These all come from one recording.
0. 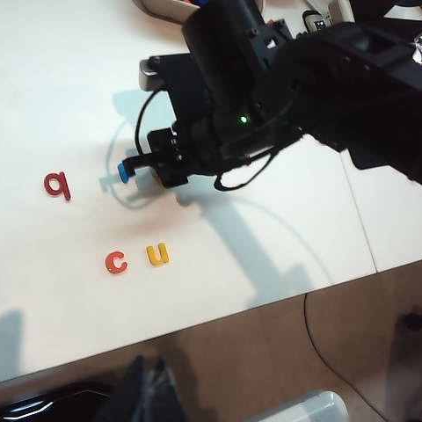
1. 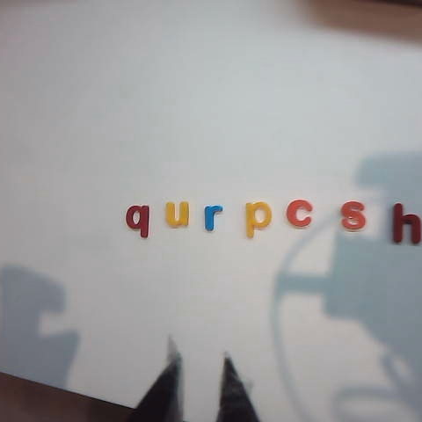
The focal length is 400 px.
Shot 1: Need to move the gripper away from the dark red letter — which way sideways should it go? Left.
